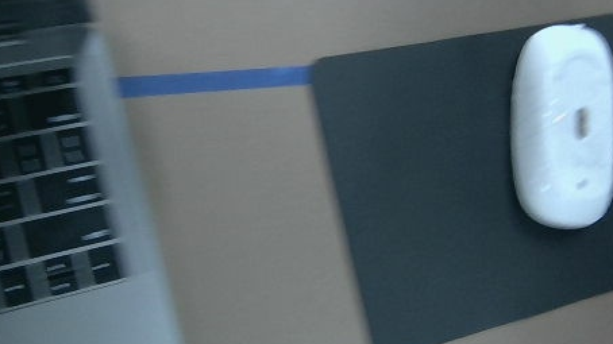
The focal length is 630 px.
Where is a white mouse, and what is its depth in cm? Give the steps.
Pixel: (565, 84)
Opposite edges: (564, 26), (564, 228)
Apparent size = 228 − 26 = 202 px
Physical size ≈ 11.0 cm
Depth = focal length × physical size ÷ apparent size = 630 × 11.0 ÷ 202 = 34.3 cm
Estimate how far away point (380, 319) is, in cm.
32.9
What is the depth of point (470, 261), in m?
0.34
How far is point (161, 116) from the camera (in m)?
0.30
